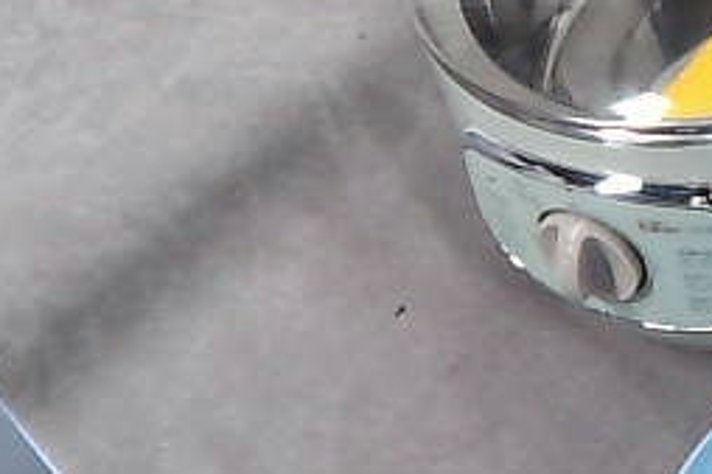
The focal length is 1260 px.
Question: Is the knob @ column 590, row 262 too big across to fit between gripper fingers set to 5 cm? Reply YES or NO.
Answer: NO.

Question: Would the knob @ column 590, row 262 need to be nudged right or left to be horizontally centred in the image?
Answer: left

